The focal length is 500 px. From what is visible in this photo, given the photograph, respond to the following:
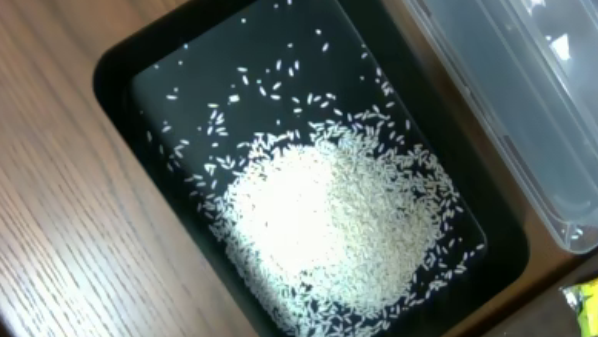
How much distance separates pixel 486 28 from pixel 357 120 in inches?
4.08

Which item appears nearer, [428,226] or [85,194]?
[85,194]

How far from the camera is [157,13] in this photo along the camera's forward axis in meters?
0.345

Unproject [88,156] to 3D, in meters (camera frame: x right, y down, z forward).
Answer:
(-0.141, -0.008, 0.336)

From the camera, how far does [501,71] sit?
332mm

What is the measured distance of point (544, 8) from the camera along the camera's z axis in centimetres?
38.4

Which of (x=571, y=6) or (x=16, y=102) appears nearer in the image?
(x=16, y=102)

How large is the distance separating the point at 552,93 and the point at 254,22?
19.9cm

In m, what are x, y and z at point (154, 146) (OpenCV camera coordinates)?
(-0.099, -0.014, 0.342)

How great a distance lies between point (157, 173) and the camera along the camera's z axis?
0.341 m

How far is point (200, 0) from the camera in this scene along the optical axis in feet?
1.087

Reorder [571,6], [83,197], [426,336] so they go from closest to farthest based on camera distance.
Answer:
[83,197] → [426,336] → [571,6]

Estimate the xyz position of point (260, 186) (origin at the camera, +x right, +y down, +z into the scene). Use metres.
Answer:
(-0.027, 0.013, 0.351)

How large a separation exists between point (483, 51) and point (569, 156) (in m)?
0.088

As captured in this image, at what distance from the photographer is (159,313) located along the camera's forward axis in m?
0.338

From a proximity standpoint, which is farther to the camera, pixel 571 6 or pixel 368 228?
pixel 571 6

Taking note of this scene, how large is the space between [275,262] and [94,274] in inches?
4.84

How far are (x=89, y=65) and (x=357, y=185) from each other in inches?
7.91

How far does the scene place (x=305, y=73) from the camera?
359 millimetres

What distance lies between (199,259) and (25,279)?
114 mm

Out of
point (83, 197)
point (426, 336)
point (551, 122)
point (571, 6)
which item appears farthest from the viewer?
point (571, 6)

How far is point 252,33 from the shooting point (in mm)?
355

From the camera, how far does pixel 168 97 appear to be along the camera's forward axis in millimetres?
345
